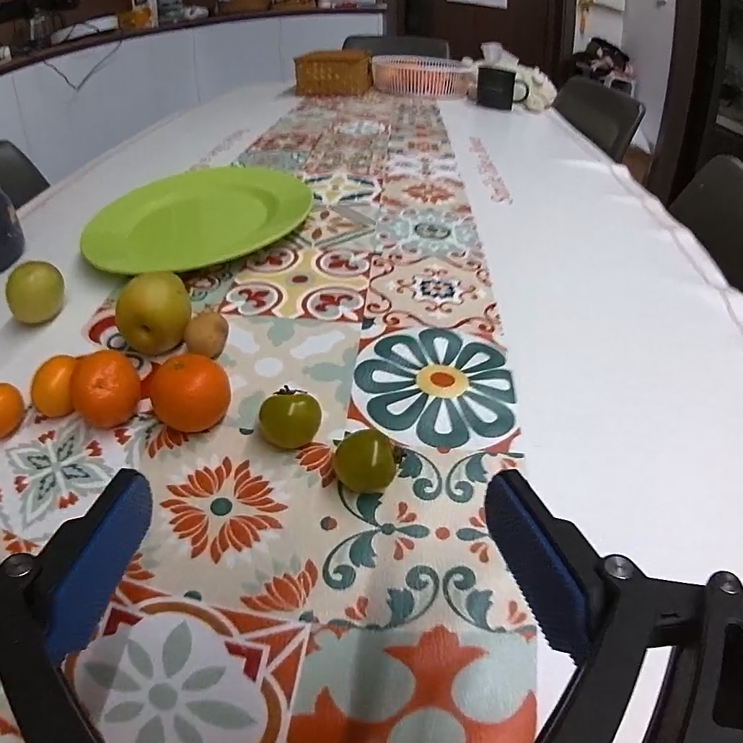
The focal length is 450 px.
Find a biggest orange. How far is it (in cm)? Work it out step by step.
Location: (190, 391)
Edges: (172, 358), (209, 429)
Apparent size = sqrt((209 - 172)^2 + (429 - 358)^2) = 80 px
Physical size: about 3.9 cm
Depth = focal length * physical size / apparent size = 450 * 3.9 / 80 = 21.9 cm
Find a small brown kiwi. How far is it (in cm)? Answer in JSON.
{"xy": [205, 333], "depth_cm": 25.0}
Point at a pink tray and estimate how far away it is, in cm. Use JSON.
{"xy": [424, 76], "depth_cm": 83.8}
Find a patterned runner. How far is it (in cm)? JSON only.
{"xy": [428, 252], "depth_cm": 34.7}
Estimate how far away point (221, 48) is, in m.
1.730
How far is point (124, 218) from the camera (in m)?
0.402
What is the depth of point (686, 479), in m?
0.175
